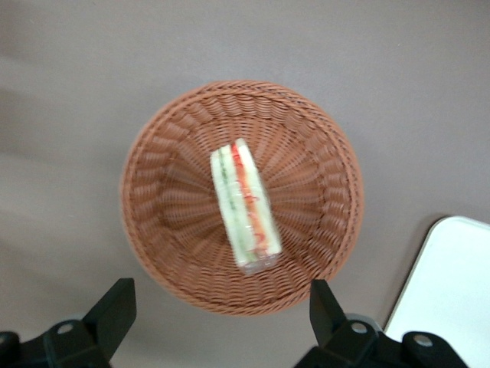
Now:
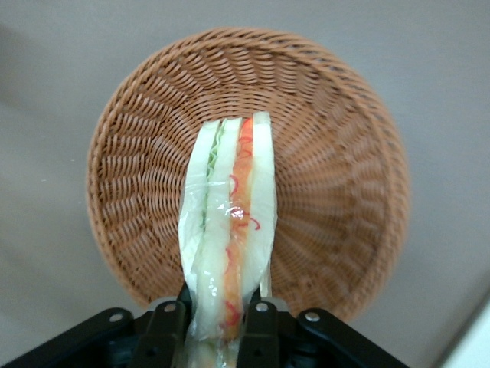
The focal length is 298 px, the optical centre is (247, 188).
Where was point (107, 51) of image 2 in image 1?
[113, 102]
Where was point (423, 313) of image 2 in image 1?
[383, 259]
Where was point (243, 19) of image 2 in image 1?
[221, 66]
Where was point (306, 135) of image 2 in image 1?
[284, 147]
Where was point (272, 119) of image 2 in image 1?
[257, 140]
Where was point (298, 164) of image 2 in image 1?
[282, 170]
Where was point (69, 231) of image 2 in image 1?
[100, 254]
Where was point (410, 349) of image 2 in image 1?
[379, 287]
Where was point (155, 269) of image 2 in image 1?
[184, 268]
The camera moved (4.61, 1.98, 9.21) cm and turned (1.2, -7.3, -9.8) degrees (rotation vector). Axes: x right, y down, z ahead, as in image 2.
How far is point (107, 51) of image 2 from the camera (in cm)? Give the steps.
In image 1: (113, 102)
Lens distortion: small
Corrected for the turn = (113, 102) rotated by (-1.2, 7.3, 9.8) degrees = (172, 95)
Disparity in x = 172 - 107 = 65 px
Pixels from centre = 172 - 247 = -75 px
Depth = (focal length × move right - pixels from centre × move ahead) / disparity = (298 × 4.61 - (-75) × 9.21) / 65 = (1373.78 - (-690.75)) / 65 = 2064.53 / 65 = 31.8 cm
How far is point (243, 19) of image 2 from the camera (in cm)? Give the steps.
In image 1: (221, 66)
Lens distortion: small
Corrected for the turn = (221, 66) rotated by (-1.2, 7.3, 9.8) degrees = (279, 74)
Disparity in y = 74 - 19 = 55 px
Pixels from centre = 74 - 188 = -114 px
Depth = (focal length × move down - pixels from centre × move ahead) / disparity = (298 × 1.98 - (-114) × 9.21) / 55 = (590.04 - (-1049.94)) / 55 = 1639.98 / 55 = 29.8 cm
